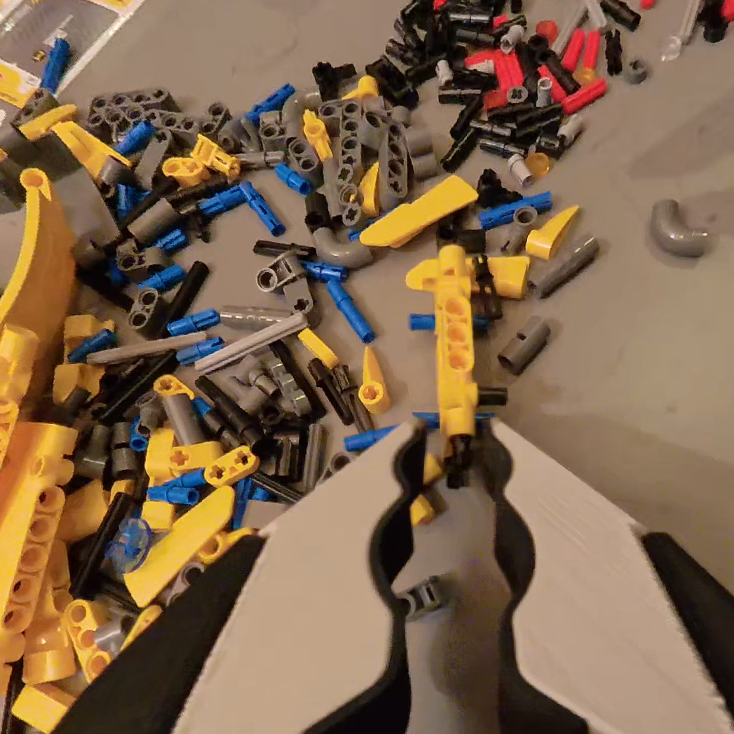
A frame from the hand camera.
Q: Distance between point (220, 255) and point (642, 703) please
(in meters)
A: 0.196 meters.
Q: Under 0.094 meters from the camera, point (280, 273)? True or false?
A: False.
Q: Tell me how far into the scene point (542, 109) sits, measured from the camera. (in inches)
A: 8.0 inches.
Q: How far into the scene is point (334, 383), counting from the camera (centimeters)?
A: 17.8 centimeters.
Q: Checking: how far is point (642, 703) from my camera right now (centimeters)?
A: 5.7 centimeters.
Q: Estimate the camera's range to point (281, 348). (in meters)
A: 0.189 meters.
